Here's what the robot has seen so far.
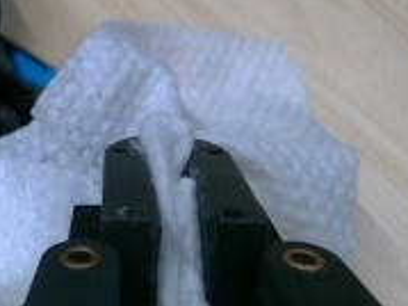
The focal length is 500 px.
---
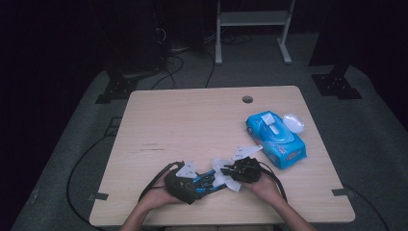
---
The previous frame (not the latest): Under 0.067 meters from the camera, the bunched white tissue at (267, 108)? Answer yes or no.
No
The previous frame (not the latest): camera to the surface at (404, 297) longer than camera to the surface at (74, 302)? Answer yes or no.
Yes
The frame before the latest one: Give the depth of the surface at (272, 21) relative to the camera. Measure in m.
0.179
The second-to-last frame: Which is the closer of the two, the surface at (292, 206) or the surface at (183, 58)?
surface at (292, 206)
